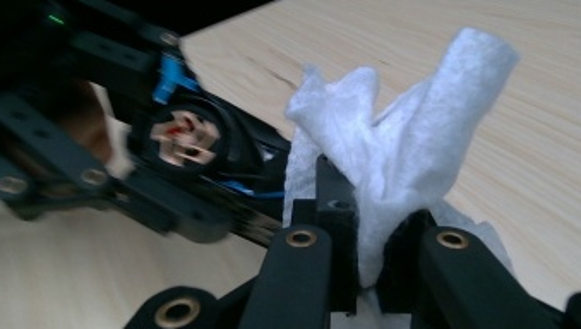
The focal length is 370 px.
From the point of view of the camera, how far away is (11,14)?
5.50 inches

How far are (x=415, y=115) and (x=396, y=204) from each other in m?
0.020

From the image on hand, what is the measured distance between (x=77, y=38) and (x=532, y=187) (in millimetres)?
238

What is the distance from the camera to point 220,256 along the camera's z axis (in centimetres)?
21.3

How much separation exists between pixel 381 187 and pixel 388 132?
0.046 ft

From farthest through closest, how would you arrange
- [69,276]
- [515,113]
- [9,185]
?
1. [515,113]
2. [69,276]
3. [9,185]

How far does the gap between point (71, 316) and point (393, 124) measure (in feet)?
0.663

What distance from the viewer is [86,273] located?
22.3cm

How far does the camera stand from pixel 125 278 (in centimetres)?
21.5

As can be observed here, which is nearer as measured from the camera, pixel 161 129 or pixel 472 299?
pixel 472 299

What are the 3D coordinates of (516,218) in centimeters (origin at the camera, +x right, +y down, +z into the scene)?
(12.2, 2.9, 19.4)

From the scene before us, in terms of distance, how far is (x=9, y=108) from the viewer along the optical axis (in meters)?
0.131

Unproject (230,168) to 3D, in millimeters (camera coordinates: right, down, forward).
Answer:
(-21, 1, 136)

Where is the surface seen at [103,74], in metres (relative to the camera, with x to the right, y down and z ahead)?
(-0.076, -0.037, 0.156)

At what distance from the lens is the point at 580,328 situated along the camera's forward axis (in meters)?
0.049

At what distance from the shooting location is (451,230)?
70 millimetres

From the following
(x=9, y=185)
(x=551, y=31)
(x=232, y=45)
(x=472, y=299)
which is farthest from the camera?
(x=232, y=45)

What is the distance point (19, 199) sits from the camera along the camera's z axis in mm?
122

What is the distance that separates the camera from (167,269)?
0.214m

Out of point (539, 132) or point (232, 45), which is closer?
point (539, 132)

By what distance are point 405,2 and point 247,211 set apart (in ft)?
1.238

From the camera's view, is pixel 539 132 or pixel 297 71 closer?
pixel 539 132

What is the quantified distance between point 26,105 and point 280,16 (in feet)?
1.196
